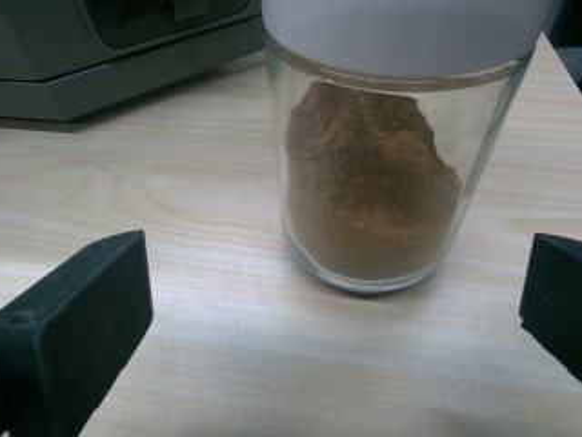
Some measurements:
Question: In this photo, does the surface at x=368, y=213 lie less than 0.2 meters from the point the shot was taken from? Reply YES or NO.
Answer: YES

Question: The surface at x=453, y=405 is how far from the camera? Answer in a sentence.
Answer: From the viewpoint of this photo, the surface at x=453, y=405 is 0.123 meters away.

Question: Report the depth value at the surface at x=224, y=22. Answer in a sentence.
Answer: Measured from the camera, the surface at x=224, y=22 is 0.240 meters away.

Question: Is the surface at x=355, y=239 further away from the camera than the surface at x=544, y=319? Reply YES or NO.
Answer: YES

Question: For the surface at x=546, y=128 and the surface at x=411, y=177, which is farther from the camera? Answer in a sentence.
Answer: Of the surface at x=546, y=128 and the surface at x=411, y=177, the more remote from the camera is the surface at x=546, y=128.

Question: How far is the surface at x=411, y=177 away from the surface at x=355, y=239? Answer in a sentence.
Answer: Taking depth into account, the surface at x=411, y=177 and the surface at x=355, y=239 are 0.029 meters apart.

